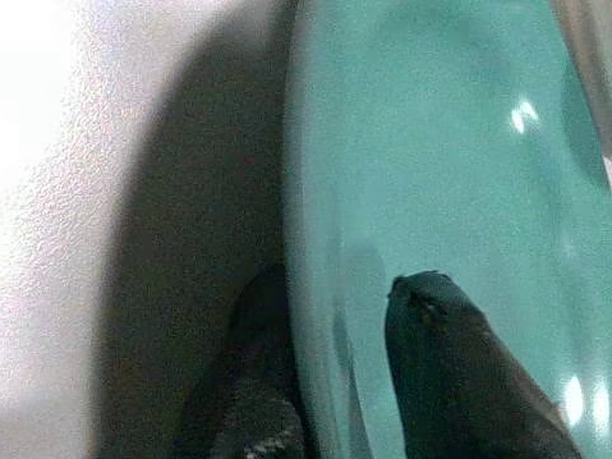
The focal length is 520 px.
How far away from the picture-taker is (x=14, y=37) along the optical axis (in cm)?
7.6

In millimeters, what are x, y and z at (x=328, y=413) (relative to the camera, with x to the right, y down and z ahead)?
(3, 24, 68)

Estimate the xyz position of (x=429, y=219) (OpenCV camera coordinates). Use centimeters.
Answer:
(3.3, -0.3, 14.0)

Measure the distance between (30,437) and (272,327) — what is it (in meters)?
0.037

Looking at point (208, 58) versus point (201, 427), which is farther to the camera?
point (208, 58)

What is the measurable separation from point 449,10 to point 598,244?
0.122 metres

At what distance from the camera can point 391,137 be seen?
0.423 ft

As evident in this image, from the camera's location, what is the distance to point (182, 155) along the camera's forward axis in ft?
0.306

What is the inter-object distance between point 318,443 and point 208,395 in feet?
0.051

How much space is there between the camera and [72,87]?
0.269 feet

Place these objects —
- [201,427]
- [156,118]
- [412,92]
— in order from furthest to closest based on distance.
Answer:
[412,92] > [156,118] > [201,427]

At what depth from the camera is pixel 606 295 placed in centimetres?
20.8

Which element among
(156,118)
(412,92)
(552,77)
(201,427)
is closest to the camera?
(201,427)

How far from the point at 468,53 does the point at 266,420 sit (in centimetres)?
13.9

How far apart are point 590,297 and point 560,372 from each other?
3.5cm

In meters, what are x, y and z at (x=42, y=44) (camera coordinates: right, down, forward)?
(-0.040, -0.028, 0.079)

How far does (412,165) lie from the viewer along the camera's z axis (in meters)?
0.136

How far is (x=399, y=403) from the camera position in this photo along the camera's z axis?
0.080 meters

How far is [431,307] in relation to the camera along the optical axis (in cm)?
7.8

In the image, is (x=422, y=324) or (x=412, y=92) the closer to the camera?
(x=422, y=324)

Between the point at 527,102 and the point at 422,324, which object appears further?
the point at 527,102

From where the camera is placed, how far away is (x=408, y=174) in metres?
0.134
